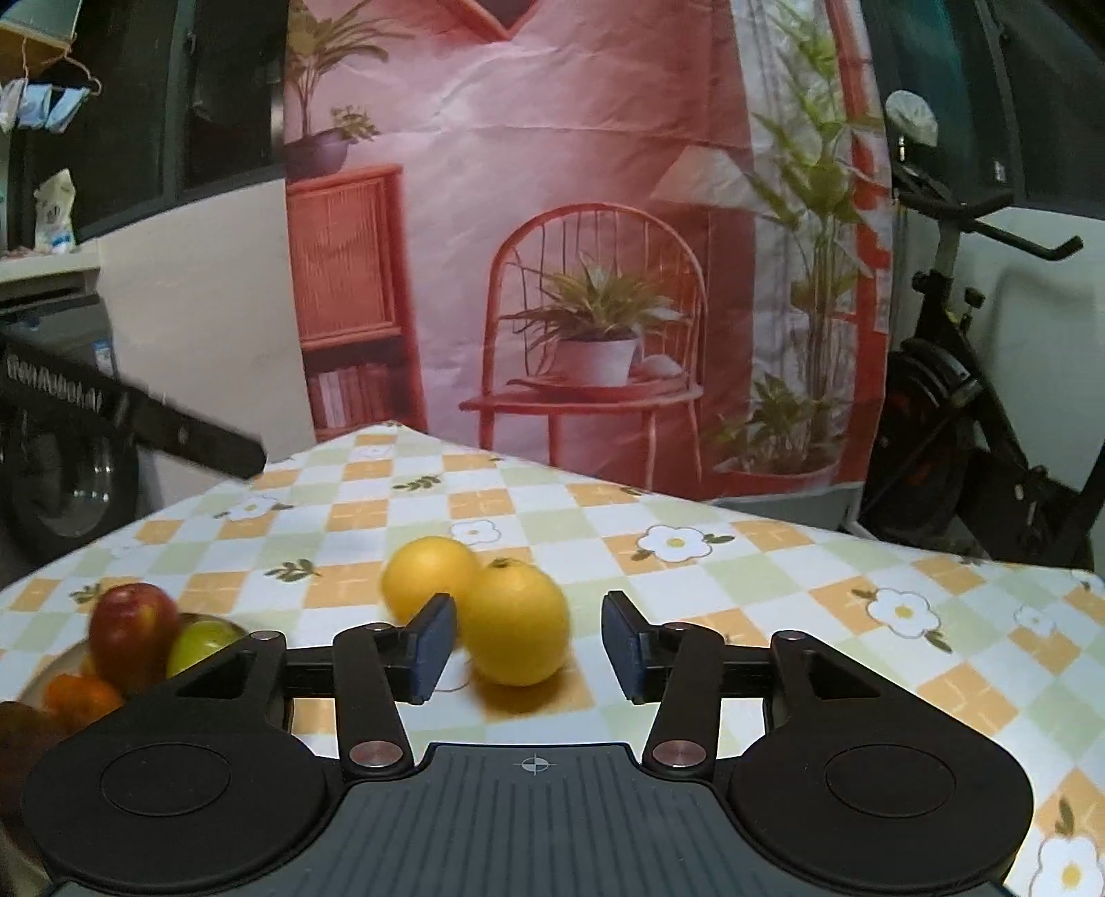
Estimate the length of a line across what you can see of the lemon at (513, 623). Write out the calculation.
Actual size ≈ 6.1 cm
Endpoints: (513, 559), (513, 686)
Size in pixels = 686 - 559 = 127 px
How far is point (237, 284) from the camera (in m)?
0.996
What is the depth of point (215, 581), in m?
0.337
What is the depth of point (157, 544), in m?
0.385
